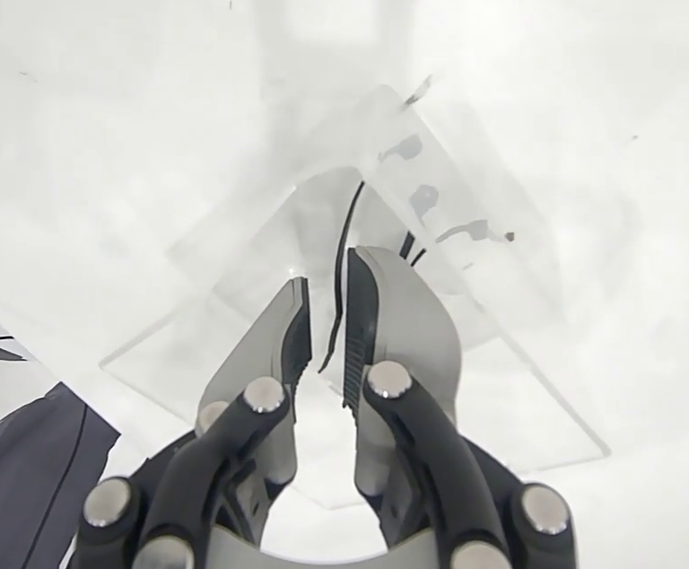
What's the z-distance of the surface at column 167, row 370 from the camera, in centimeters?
18.1

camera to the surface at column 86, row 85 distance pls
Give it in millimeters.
102

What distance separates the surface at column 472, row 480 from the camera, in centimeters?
7.2

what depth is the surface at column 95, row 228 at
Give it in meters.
0.133

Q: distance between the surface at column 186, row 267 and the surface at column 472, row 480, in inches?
4.1

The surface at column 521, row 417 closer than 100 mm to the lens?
no

